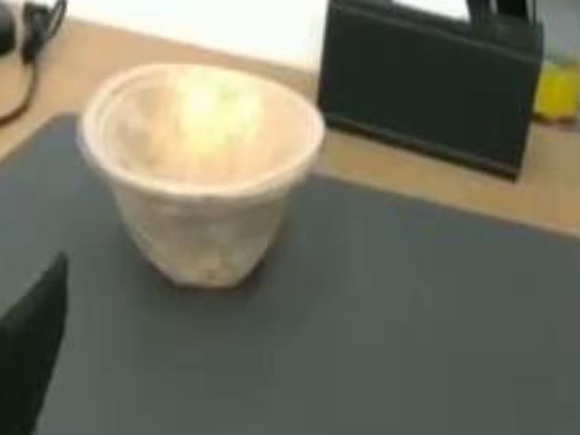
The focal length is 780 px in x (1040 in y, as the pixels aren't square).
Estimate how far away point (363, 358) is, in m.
0.463
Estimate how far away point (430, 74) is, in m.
0.714
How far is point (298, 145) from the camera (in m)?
0.527
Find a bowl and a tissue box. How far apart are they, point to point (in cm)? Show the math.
Bowl: at (202, 150), depth ≈ 56.0 cm
Tissue box: at (437, 86), depth ≈ 71.6 cm
Difference across the image ≈ 20.6 cm
Depth difference = 71.6 - 56.0 = 15.6 cm
Total distance = √(difference across the image² + depth difference²) = √(20.6² + 15.6²) = 25.8 cm
